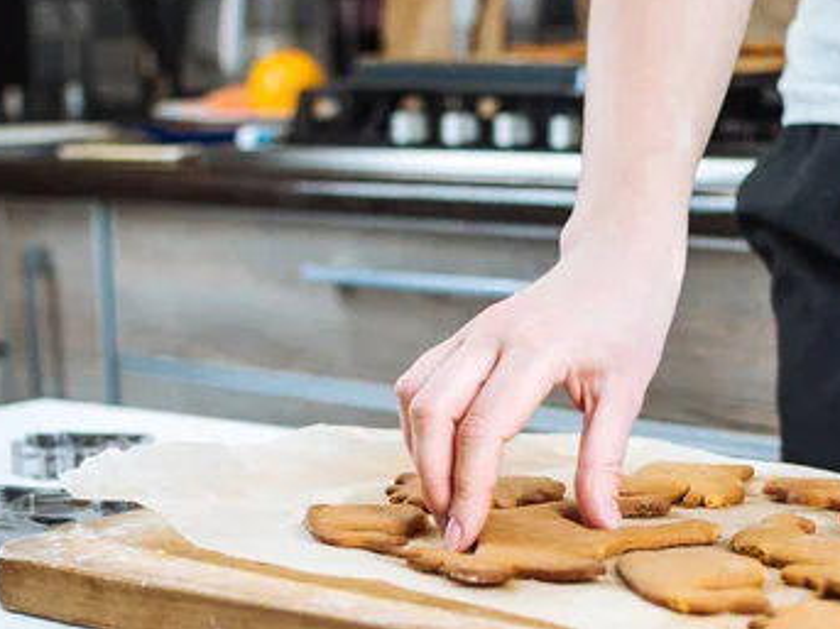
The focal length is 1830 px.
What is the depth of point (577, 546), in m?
0.88
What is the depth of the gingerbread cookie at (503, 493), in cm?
101.7
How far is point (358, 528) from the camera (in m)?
0.92
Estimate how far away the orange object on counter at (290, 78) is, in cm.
293.9
